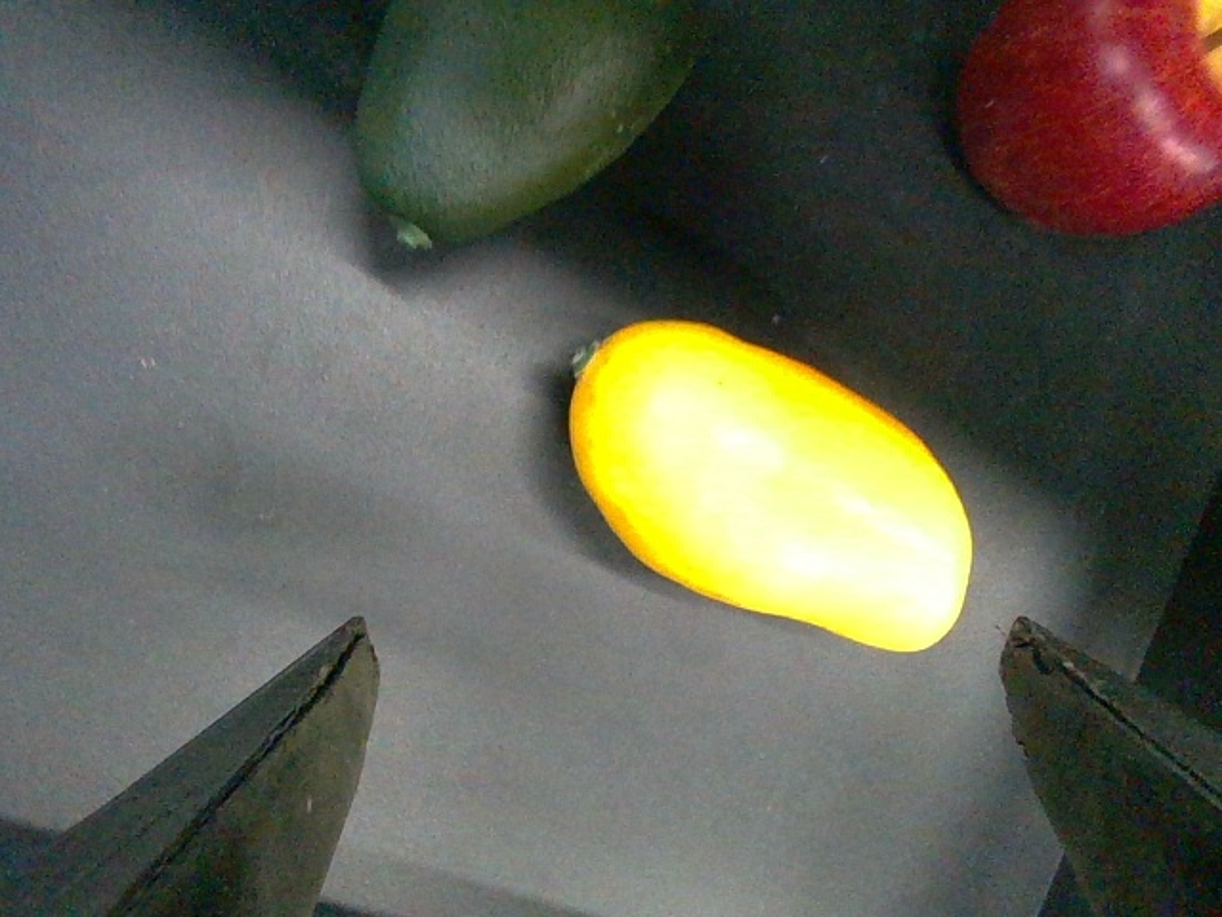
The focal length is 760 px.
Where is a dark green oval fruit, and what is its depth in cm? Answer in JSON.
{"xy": [506, 96], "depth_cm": 14.1}
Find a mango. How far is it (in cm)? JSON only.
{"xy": [762, 476], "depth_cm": 16.9}
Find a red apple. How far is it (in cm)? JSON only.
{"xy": [1089, 104], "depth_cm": 17.9}
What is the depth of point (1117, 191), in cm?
18.9
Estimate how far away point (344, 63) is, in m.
0.170
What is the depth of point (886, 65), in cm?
21.6
